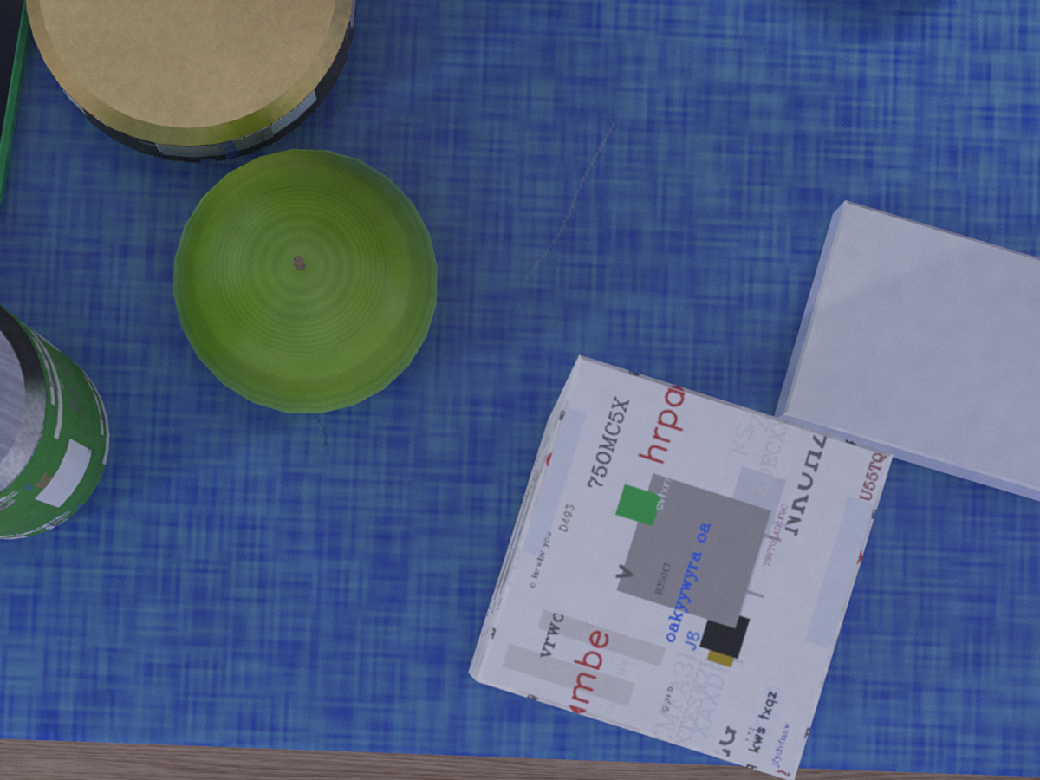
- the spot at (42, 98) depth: 79.2cm
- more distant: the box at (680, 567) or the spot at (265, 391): The spot at (265, 391)
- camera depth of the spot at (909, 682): 78.5cm
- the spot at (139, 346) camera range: 78.7cm
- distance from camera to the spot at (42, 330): 78.7cm
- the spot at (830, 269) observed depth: 76.7cm
